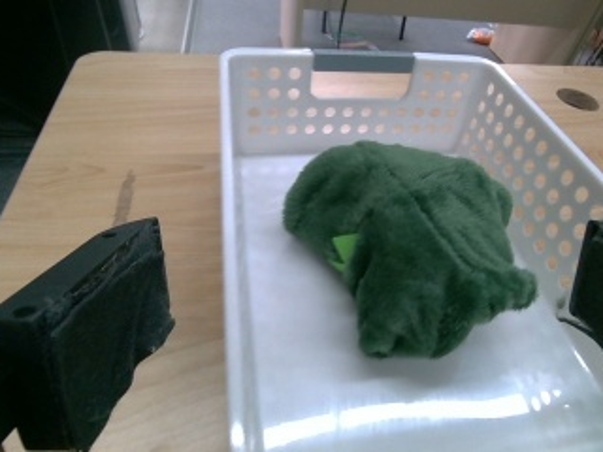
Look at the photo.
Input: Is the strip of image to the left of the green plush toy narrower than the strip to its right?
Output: No
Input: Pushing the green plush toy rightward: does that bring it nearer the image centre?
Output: No
